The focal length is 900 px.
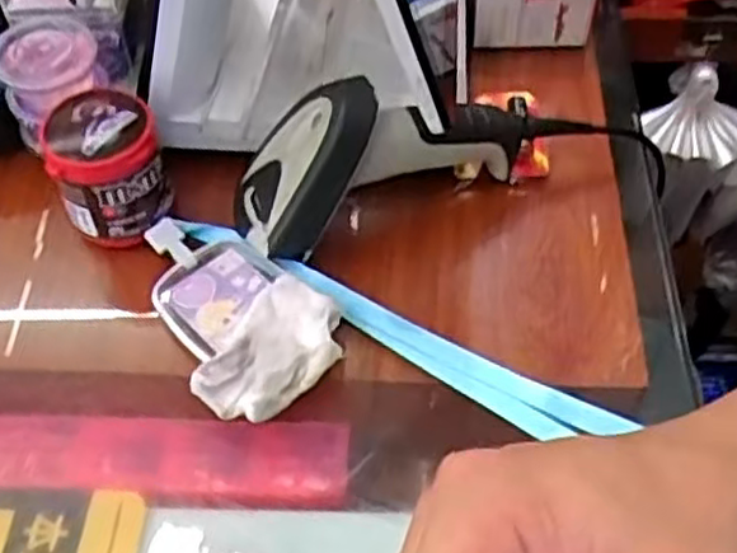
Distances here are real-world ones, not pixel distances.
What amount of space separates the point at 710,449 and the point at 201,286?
36.6cm

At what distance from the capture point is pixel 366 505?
0.52 meters

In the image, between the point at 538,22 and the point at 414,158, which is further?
the point at 538,22

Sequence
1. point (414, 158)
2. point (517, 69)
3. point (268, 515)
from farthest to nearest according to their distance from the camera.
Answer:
1. point (517, 69)
2. point (414, 158)
3. point (268, 515)

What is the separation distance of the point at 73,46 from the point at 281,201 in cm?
15.8

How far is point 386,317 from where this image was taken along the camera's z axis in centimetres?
52.8

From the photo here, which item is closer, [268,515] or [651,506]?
[651,506]

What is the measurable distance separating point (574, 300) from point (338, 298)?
144 mm

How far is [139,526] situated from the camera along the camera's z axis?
49.4 cm

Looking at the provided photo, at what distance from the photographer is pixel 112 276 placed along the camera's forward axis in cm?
57.2

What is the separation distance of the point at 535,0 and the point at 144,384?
0.38 metres

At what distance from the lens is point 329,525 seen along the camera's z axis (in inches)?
18.73

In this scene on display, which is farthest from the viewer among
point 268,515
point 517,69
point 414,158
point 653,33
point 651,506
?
point 653,33

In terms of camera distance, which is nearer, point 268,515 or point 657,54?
point 268,515

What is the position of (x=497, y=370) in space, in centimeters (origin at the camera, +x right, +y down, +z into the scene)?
(7.3, 5.3, 50.6)

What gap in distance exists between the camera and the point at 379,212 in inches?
24.93

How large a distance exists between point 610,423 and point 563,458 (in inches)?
10.83

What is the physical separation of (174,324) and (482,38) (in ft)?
1.11

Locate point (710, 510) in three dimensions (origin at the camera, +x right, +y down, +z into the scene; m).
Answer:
(0.081, 0.056, 0.211)

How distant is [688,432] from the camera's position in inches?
9.13

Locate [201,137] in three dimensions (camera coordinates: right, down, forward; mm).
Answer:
(-107, -89, 578)

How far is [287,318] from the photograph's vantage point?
501mm

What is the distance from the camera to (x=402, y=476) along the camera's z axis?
1.681ft
